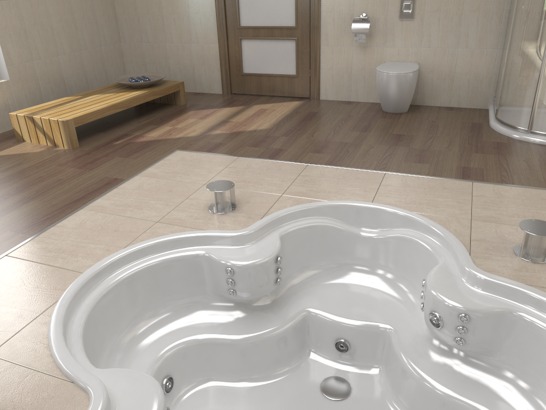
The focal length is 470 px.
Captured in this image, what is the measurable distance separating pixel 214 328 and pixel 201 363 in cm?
17

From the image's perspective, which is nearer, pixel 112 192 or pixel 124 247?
pixel 124 247

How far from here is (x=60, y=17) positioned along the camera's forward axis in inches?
173

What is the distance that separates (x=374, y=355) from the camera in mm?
2306

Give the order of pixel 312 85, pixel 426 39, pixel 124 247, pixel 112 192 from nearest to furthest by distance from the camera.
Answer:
pixel 124 247 → pixel 112 192 → pixel 426 39 → pixel 312 85

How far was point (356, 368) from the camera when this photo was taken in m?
2.33

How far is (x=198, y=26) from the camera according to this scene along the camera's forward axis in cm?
479

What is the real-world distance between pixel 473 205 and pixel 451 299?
0.79 metres

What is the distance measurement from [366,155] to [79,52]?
10.4 ft

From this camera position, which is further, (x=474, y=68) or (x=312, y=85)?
(x=312, y=85)

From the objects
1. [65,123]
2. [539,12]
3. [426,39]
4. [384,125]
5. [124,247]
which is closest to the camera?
[124,247]

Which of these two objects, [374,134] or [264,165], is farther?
[374,134]

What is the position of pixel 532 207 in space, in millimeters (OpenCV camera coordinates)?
(1333, 15, 2429)

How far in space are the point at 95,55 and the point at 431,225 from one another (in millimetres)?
4025

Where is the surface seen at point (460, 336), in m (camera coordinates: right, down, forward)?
(0.74, 0.52, 1.88)

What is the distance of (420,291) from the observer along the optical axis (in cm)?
234

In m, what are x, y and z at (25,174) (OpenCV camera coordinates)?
(-1.62, -0.20, 3.11)

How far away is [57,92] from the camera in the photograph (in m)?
4.49

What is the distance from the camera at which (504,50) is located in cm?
371

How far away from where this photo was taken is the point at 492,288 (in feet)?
6.12

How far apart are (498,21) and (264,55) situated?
82.5 inches

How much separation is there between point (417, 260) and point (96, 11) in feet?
13.7

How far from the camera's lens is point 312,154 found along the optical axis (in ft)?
10.7
